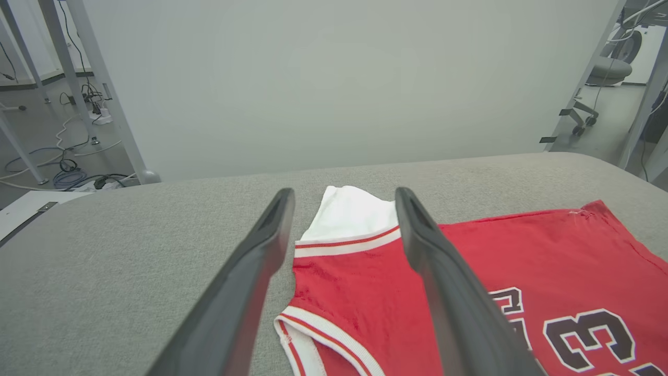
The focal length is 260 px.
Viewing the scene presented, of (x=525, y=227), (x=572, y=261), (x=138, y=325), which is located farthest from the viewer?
(x=525, y=227)

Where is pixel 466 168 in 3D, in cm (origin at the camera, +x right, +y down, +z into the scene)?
(24.1, -1.7, 45.5)

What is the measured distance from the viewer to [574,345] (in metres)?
0.199

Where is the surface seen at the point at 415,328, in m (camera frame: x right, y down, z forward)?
(0.069, 0.125, 0.209)

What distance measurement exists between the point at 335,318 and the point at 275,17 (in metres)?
0.519

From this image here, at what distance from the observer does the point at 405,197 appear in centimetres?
9.7

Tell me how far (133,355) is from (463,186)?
0.429m

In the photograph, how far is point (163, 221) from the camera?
311 millimetres

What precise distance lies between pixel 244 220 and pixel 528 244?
0.338 metres

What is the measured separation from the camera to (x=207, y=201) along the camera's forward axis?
13.65 inches

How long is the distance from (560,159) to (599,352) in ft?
1.457

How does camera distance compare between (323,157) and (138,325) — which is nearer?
(138,325)

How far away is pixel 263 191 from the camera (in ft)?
1.205

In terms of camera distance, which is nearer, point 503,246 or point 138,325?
point 138,325

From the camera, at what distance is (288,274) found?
0.250 metres

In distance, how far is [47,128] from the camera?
140.4 centimetres

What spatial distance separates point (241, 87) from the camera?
54.8cm

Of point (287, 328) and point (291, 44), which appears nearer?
point (287, 328)

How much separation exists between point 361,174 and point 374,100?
26.8 cm

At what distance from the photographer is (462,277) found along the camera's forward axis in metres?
0.065

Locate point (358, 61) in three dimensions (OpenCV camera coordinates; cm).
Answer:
(5.7, -25.7, 55.5)

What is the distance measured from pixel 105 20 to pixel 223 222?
46.0 centimetres

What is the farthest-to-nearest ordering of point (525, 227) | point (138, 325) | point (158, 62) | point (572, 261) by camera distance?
point (158, 62) > point (525, 227) > point (572, 261) > point (138, 325)
